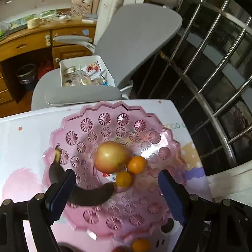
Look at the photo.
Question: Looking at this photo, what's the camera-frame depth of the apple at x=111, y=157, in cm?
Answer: 22.1 centimetres

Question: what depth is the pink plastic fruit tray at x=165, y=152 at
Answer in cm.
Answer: 27.0 centimetres

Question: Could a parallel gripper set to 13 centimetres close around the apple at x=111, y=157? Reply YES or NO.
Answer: YES

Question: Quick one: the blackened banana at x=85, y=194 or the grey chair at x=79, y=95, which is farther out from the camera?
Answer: the grey chair

